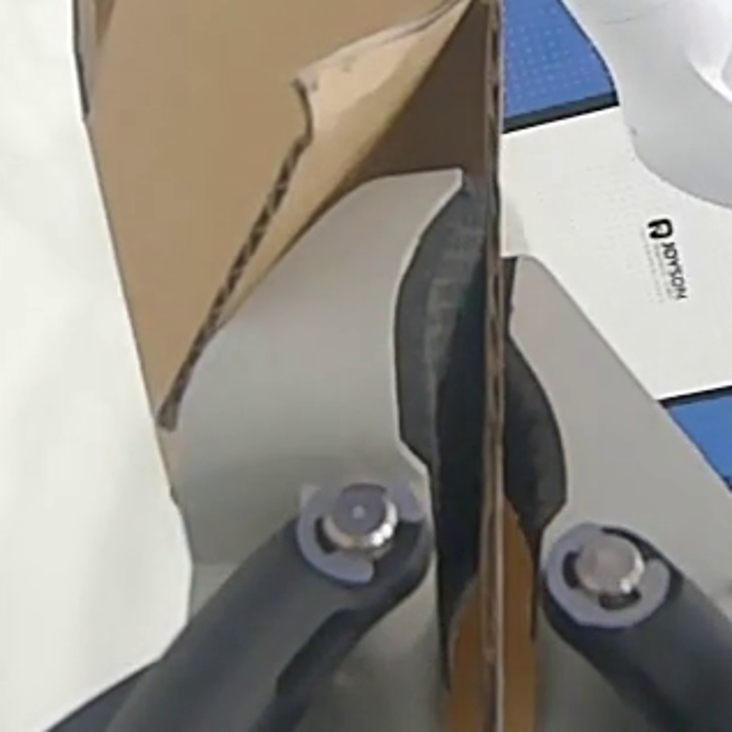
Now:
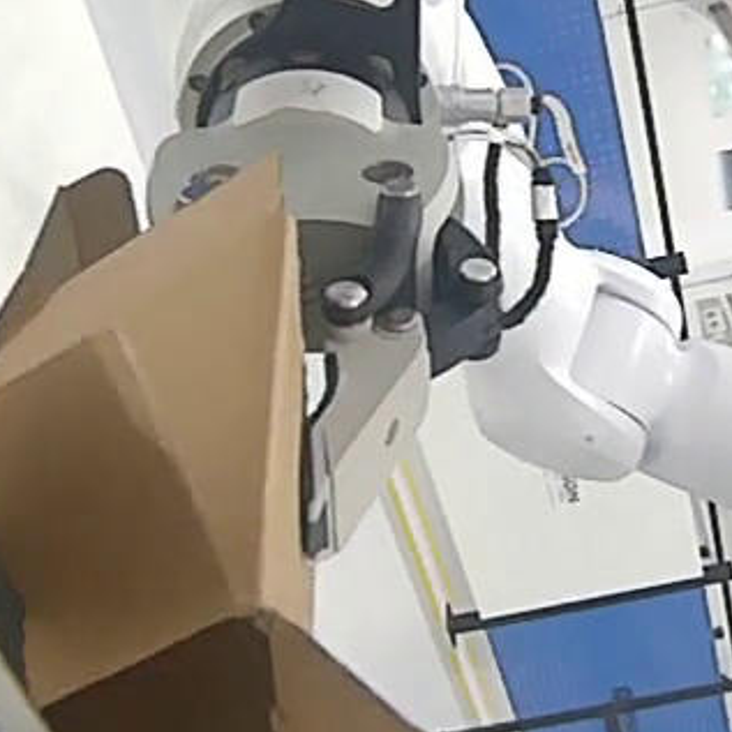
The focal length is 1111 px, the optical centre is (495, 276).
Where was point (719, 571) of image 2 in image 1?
out of view
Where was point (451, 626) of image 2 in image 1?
hidden
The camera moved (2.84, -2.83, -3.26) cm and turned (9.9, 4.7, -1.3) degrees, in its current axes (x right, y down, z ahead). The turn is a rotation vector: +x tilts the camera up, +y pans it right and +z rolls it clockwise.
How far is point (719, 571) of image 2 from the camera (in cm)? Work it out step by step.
Same point in image 1: out of view, so can't triangulate
Depth by eye ≈ 385.7 cm
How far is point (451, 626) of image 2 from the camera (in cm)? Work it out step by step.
Same point in image 1: hidden, so can't triangulate
Depth by eye ≈ 403.6 cm
